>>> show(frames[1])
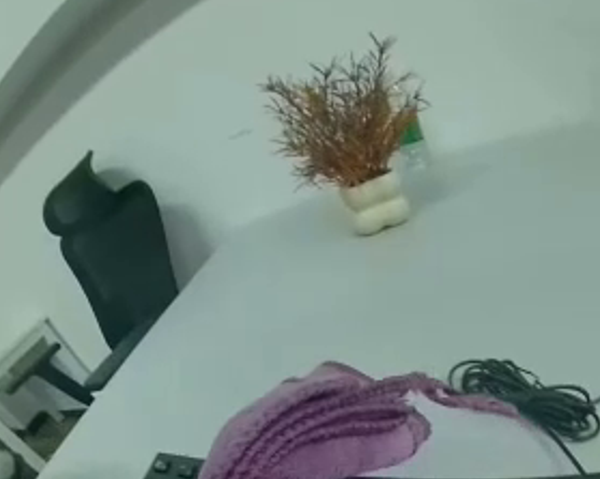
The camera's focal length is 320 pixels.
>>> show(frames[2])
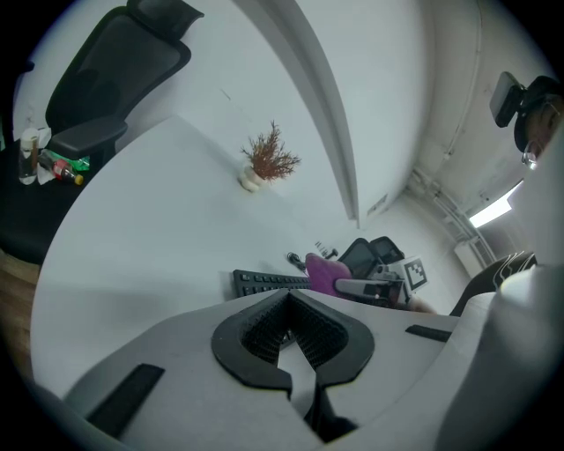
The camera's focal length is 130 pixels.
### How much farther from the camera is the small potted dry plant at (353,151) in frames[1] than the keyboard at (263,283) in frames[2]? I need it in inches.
10.9 inches

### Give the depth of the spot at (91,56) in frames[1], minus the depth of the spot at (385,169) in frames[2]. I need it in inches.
-23.7 inches

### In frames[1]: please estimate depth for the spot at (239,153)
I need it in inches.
34.6 inches

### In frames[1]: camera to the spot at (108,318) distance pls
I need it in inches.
38.8 inches

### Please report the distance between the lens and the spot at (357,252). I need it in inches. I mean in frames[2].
42.4 inches

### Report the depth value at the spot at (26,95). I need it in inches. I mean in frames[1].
33.1 inches

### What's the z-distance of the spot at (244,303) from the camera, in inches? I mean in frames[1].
18.6 inches

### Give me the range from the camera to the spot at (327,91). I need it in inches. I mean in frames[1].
17.5 inches

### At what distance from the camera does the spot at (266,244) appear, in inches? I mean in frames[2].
14.4 inches

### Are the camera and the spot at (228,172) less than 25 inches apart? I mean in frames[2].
Yes

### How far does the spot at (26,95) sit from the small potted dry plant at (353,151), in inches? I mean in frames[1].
41.5 inches

